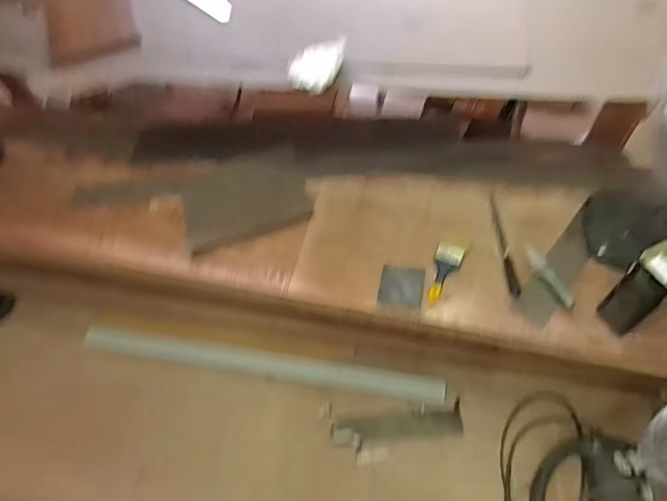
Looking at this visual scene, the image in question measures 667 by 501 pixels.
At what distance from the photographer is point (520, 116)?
169.1 centimetres

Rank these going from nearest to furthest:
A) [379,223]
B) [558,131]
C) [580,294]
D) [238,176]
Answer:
[580,294]
[379,223]
[238,176]
[558,131]

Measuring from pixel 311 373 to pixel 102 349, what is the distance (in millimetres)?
728

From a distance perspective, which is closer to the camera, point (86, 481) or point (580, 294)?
point (580, 294)

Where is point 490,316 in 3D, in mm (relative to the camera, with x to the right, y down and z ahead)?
(380, 160, 1107)

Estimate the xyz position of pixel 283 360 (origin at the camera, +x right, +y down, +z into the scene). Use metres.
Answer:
(-0.153, 0.335, 1.391)

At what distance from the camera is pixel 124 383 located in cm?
148.9

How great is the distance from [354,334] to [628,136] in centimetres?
101.7

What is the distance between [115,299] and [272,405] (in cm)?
60.3

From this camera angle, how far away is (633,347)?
1017 millimetres

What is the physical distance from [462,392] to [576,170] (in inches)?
27.66

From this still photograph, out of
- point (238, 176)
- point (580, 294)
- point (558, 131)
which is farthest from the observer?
point (558, 131)

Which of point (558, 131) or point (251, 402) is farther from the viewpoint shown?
point (558, 131)

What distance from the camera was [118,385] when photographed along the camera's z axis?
1488 millimetres

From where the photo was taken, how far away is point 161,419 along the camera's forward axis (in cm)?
141.3

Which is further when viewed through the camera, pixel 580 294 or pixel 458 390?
pixel 458 390

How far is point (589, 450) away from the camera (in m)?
1.151

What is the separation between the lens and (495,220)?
47.81 inches

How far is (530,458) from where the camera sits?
1188mm

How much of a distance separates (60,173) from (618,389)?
179.0cm

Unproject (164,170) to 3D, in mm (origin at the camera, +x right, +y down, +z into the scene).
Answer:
(-560, -266, 1515)

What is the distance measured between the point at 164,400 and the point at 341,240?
0.769 meters

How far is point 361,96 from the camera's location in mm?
1745
